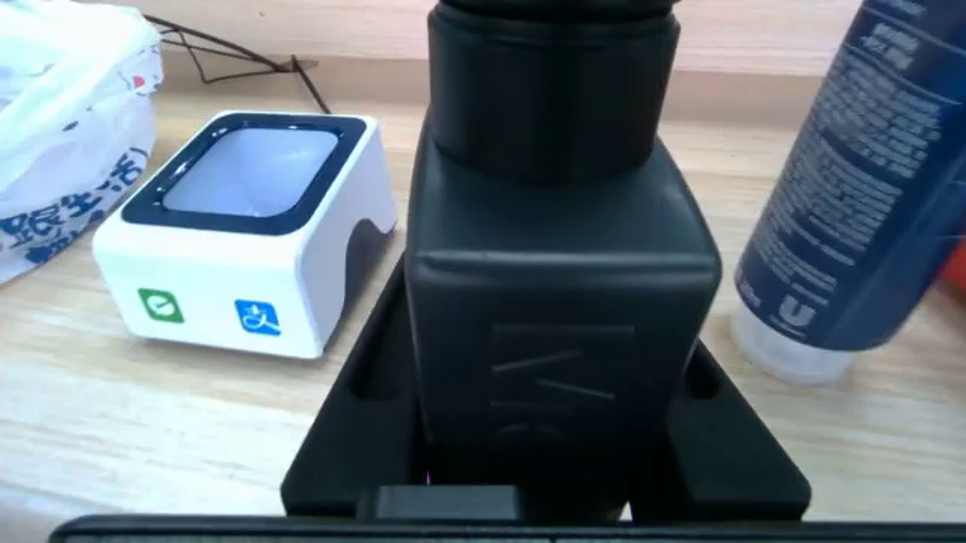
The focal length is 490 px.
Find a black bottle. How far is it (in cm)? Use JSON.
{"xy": [565, 261], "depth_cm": 5.6}
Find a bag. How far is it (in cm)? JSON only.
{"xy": [82, 74], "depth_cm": 27.9}
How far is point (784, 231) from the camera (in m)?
0.177
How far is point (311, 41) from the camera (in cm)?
54.5
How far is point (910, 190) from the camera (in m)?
0.135
